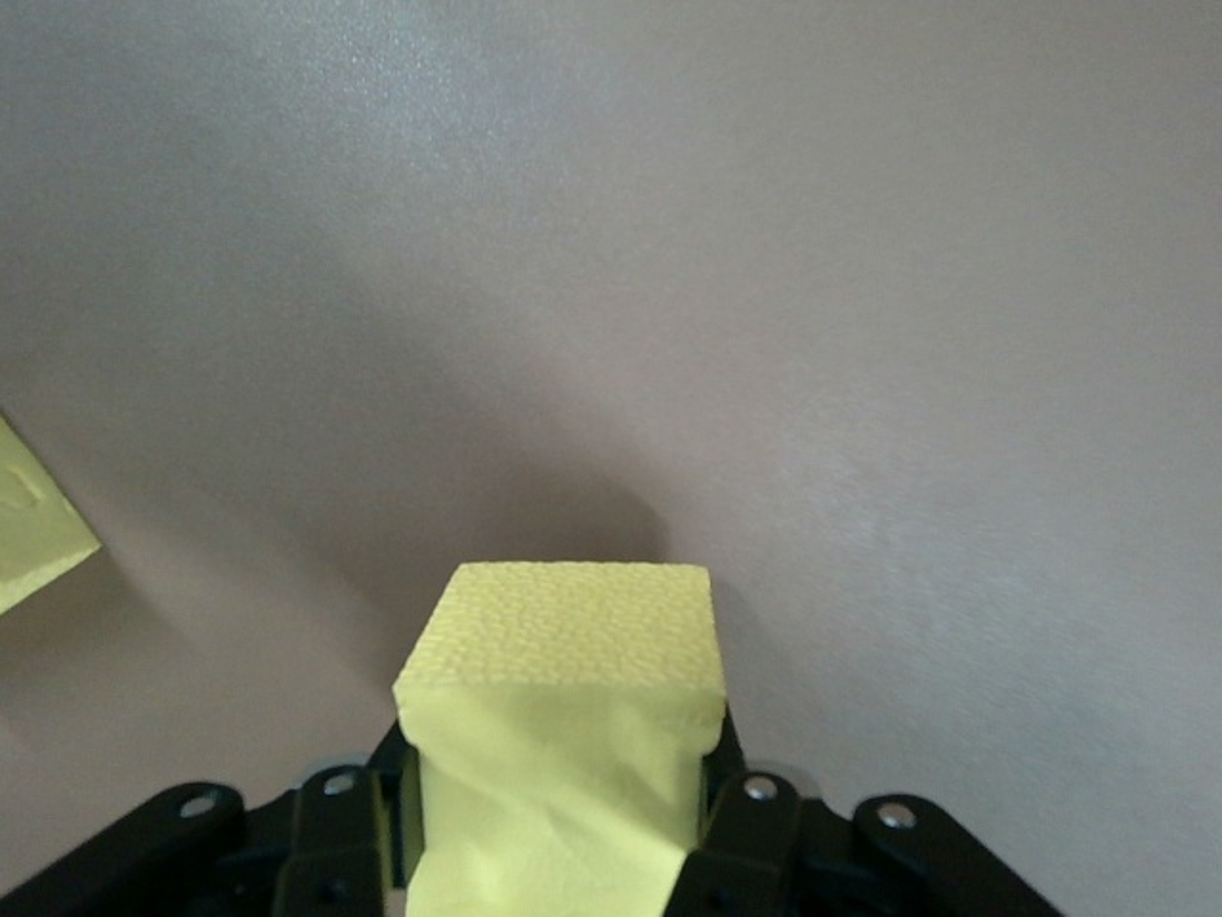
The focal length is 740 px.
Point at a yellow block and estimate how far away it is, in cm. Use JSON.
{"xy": [562, 686], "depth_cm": 12.5}
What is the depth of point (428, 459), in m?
0.194
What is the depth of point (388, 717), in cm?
20.8
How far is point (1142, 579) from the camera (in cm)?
19.4
